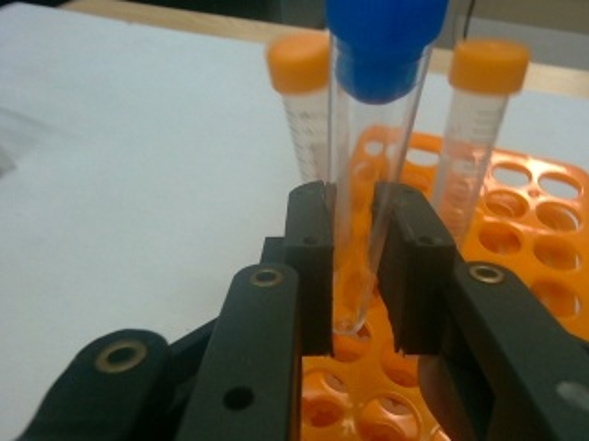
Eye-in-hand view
1. I want to know how far the orange plastic tube rack at (523,228) is from the camera. Report lengths in metres. Round it.
0.17
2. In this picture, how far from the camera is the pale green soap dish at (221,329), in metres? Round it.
can't see any pale green soap dish
3. Where in the image do you see the blue cap, and how far from the camera (in metres)?
(380,61), 0.04 meters
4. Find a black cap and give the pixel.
not visible
